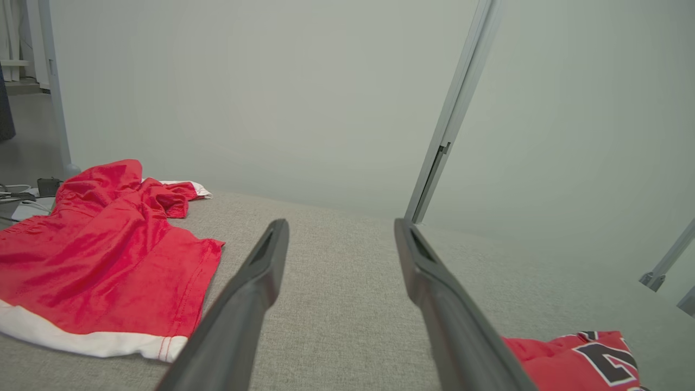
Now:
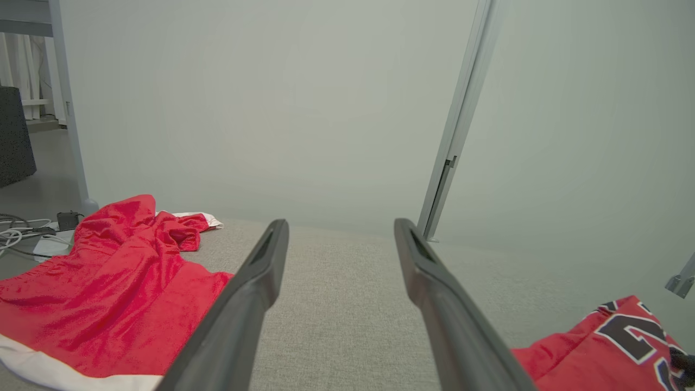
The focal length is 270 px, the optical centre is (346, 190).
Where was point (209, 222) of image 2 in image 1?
[198, 192]
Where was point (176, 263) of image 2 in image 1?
[163, 227]
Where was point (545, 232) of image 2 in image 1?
[529, 223]
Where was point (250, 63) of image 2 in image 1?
[246, 31]
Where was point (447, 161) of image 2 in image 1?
[441, 147]
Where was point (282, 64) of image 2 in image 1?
[280, 35]
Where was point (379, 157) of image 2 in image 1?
[373, 138]
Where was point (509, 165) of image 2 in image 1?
[500, 155]
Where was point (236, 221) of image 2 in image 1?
[225, 193]
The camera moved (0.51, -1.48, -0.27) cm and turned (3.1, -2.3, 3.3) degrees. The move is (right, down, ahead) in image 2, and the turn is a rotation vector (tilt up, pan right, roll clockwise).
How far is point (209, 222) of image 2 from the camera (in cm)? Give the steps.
Same point in image 1: (198, 192)
Lens distortion: small
Without the rotation = (198, 192) rotated by (-3.1, 2.3, -3.3) degrees = (212, 214)
Parallax in y = 214 − 222 = -8 px, too small to triangulate
Estimated depth ≈ 44.7 cm
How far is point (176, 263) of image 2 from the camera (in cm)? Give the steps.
Same point in image 1: (163, 227)
Lens distortion: small
Without the rotation = (163, 227) rotated by (-3.1, 2.3, -3.3) degrees = (179, 251)
Parallax in y = 251 − 263 = -12 px
Pixels from centre = 251 − 190 = 61 px
Depth = (focal length × move down − pixels from centre × move ahead) / parallax = (270 × (-1.48) − 61 × (-0.27)) / (-12) = (-399.6 − (-16.47)) / (-12) = -383.13 / (-12) = 31.9 cm
